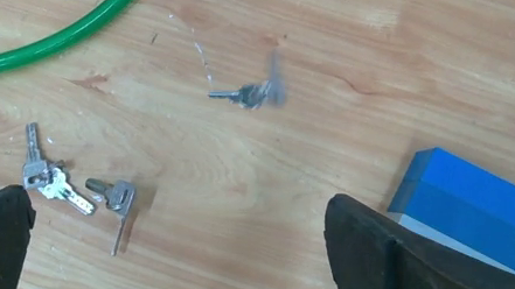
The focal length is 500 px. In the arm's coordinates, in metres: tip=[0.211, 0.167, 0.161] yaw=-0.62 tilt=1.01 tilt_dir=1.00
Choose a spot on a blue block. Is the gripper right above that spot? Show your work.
Blue block: pixel (478, 213)
Spot straight below the gripper: (210, 201)
Gap right in the picture ≈ 0.136 m
Gap up in the picture ≈ -0.007 m
Picture right, in the arm's axes = (cos(yaw), sin(yaw)) = (cos(-0.62), sin(-0.62)) = (0.814, -0.581)
Picture up, in the arm's axes = (-sin(yaw), cos(yaw)) = (0.581, 0.814)
Move = gap right × picture right + gap up × picture up = 0.136 × (0.814, -0.581) + (-0.007) × (0.581, 0.814) = (0.107, -0.085) m
Target = tip + move = (0.211, 0.167) + (0.107, -0.085) = (0.318, 0.082) m
Distance to move = √(0.107² + (-0.085)²) = 0.137 m
Lined up (within 0.02 m)? 0.137 ≥ 0.02, so no
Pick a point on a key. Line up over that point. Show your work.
Key: pixel (119, 194)
Spot straight below the gripper: (210, 201)
Gap right in the picture ≈ -0.049 m
Gap up in the picture ≈ 0.005 m
Picture right, in the arm's axes = (cos(yaw), sin(yaw)) = (cos(-0.62), sin(-0.62)) = (0.814, -0.581)
Picture up, in the arm's axes = (-sin(yaw), cos(yaw)) = (0.581, 0.814)
Move = gap right × picture right + gap up × picture up = -0.049 × (0.814, -0.581) + 0.005 × (0.581, 0.814) = (-0.037, 0.033) m
Target = tip + move = (0.211, 0.167) + (-0.037, 0.033) = (0.174, 0.200) m
Distance to move = √((-0.037)² + 0.033²) = 0.050 m
Already lined up (within 0.02 m)? 0.050 ≥ 0.02, so no
